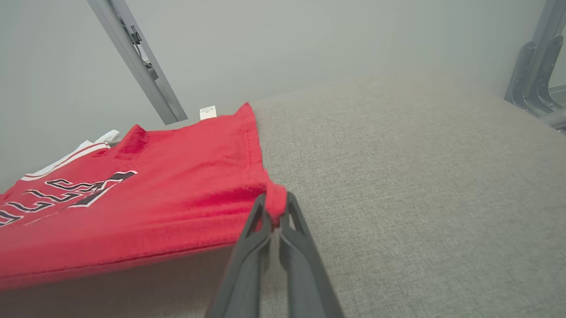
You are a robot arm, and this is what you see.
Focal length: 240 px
How far away from the viewer does the surface at column 485, row 246 sit? Answer: about 5.7 inches
Please tell me the depth of the jersey near column 214, row 163 as seen from the camera. Answer: about 9.4 inches
What depth would a depth sensor at the camera report for the surface at column 402, row 8? Answer: about 23.0 inches
